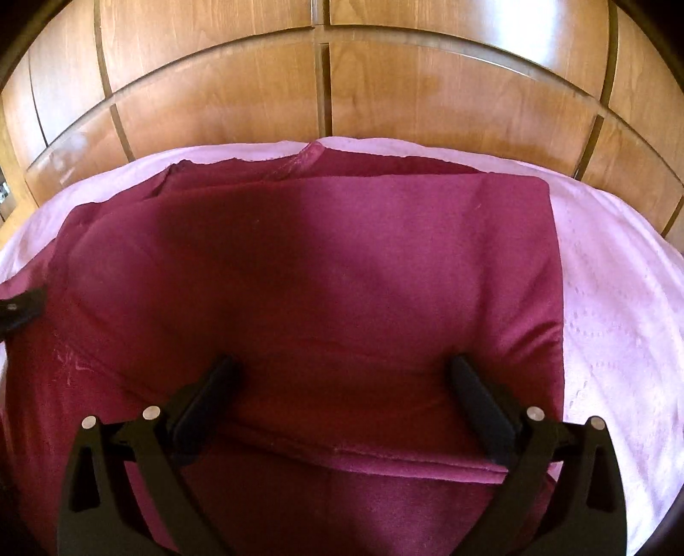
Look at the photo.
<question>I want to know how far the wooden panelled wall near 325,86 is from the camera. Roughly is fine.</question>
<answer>257mm.</answer>
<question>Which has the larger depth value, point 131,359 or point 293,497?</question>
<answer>Point 131,359.</answer>
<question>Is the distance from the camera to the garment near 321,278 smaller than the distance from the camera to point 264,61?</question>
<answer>Yes.</answer>
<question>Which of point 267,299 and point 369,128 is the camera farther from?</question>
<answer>Point 369,128.</answer>
